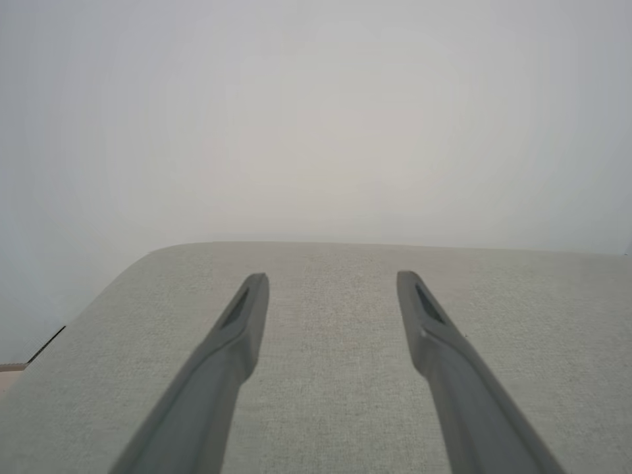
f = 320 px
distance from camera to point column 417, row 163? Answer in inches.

24.2

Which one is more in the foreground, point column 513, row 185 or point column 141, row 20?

point column 141, row 20

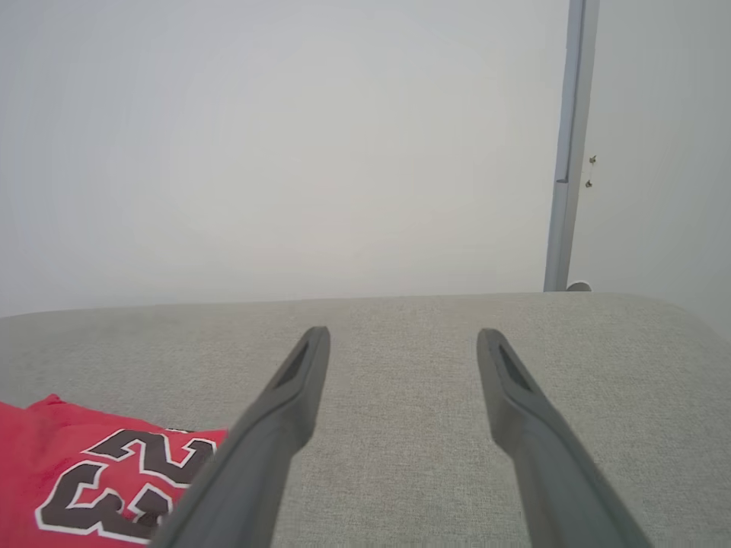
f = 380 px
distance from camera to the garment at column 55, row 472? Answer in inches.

9.4

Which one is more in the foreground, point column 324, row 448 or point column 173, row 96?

point column 324, row 448

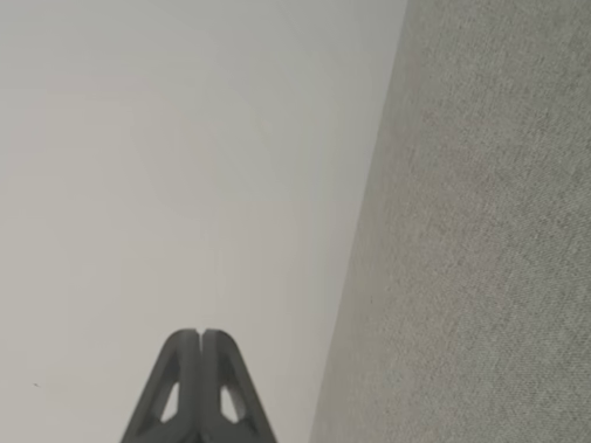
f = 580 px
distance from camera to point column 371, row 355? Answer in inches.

14.2

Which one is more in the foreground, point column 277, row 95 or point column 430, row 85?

point column 430, row 85

